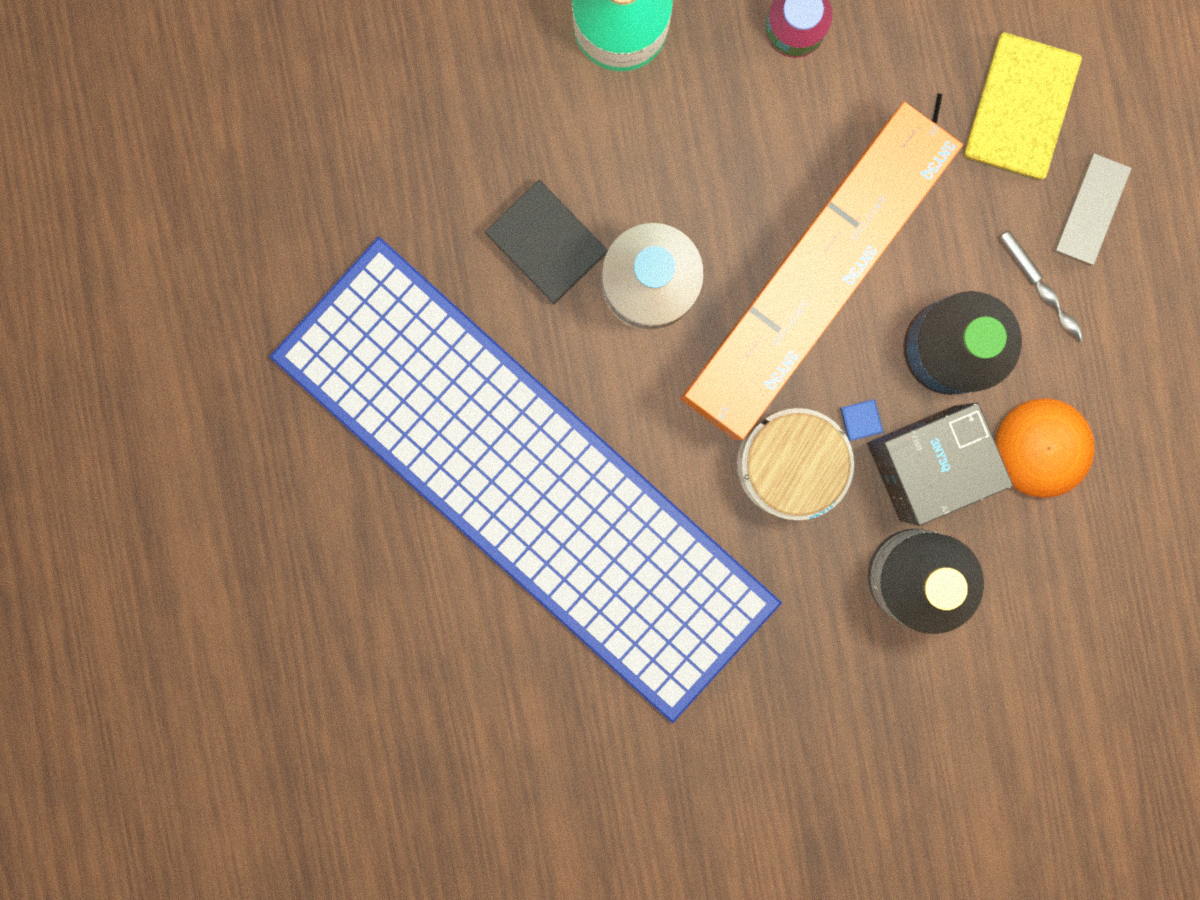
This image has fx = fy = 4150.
Question: How far into the scene is the box located at (546, 241), counting from the camera?
Answer: 10.7 ft

Question: Estimate the distance from the camera to the block located at (861, 420).
Answer: 10.8 ft

Question: Give the depth of the spot at (929, 796) relative to the camera.
Answer: 10.9 ft

Question: The sponge located at (1022, 106) is how far from the box located at (546, 241)?
Answer: 1.3 ft

Question: Distance, the block located at (861, 420) to the bottle located at (926, 580)?
Answer: 1.0 ft

